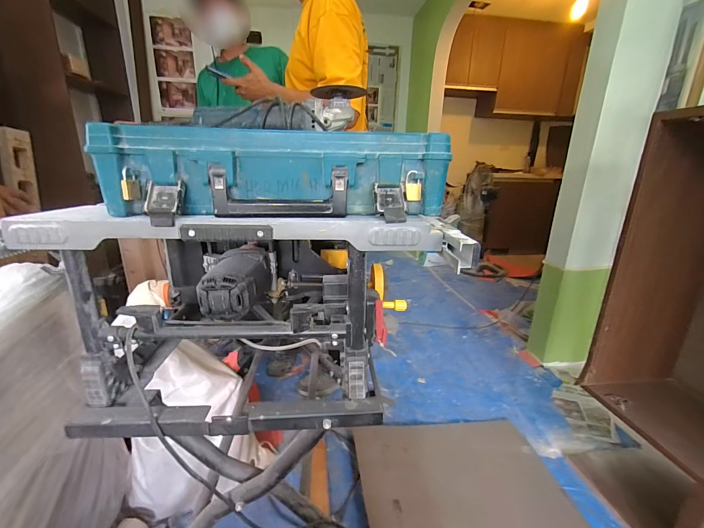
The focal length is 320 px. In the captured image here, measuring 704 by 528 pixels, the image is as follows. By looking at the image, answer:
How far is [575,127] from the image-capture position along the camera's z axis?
1349 mm

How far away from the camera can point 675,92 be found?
45.14 inches

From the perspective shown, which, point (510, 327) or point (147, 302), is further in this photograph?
point (510, 327)

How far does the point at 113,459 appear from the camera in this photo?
0.71 m

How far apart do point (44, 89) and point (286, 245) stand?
1.88 m

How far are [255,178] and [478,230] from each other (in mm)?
2647

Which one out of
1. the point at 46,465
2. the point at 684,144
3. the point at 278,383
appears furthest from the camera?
the point at 278,383

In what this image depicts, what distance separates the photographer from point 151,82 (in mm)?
2083

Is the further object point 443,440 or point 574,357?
point 574,357

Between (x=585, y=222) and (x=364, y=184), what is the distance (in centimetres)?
130.6

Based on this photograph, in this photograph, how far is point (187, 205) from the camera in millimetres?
442

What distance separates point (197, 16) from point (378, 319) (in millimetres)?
1426

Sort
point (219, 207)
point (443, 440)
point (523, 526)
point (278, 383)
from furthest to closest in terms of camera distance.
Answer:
point (278, 383), point (443, 440), point (523, 526), point (219, 207)

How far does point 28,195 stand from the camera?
1.20 metres

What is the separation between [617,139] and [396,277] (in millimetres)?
1825

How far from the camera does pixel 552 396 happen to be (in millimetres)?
1373

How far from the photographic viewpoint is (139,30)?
198.7 centimetres

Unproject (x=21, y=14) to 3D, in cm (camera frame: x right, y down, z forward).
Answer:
(-159.3, -120.2, 152.5)

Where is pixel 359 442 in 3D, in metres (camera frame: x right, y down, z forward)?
(0.023, 0.593, 1.053)

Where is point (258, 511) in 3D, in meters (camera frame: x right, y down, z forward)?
(-0.266, 0.700, 0.898)

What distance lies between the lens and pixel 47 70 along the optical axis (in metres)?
1.61

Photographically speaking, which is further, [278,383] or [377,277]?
[278,383]

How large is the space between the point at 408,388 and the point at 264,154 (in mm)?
1264
